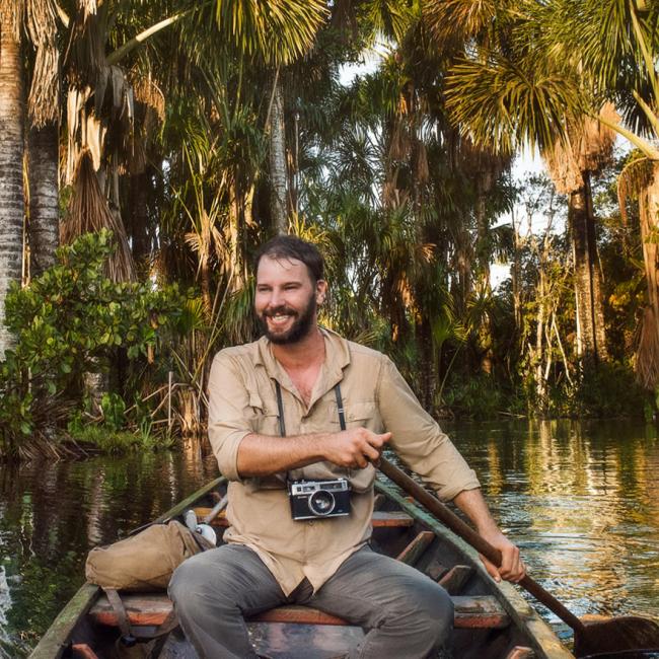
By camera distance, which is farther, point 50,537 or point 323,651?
point 50,537

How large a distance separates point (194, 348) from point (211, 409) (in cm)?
1417

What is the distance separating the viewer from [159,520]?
4.78 meters

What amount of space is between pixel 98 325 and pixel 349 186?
64.3 feet

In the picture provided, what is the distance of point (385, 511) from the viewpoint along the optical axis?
659 cm

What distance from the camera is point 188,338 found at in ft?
57.1

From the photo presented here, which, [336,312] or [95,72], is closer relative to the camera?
[95,72]

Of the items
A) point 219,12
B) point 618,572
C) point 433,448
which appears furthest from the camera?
point 219,12

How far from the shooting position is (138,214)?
63.8 feet

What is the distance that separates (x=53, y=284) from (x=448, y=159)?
633 inches

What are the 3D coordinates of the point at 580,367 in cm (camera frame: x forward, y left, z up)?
(2412, -612, -93)

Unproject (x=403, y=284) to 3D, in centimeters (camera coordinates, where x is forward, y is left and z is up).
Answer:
(2284, -170, 104)

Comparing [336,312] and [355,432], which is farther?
[336,312]

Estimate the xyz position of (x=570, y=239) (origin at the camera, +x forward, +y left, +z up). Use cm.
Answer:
(2989, -727, 271)

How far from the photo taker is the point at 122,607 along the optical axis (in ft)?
11.9

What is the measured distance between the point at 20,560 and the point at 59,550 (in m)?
0.44

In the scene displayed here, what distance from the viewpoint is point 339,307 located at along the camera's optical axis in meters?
20.7

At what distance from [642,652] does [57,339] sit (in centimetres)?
745

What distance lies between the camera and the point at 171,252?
19.0m

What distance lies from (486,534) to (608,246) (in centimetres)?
2675

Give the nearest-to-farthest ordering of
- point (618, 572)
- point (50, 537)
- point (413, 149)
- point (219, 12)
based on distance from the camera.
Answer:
point (618, 572)
point (50, 537)
point (219, 12)
point (413, 149)

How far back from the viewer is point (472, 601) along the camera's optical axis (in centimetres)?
376

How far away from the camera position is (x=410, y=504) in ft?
20.4
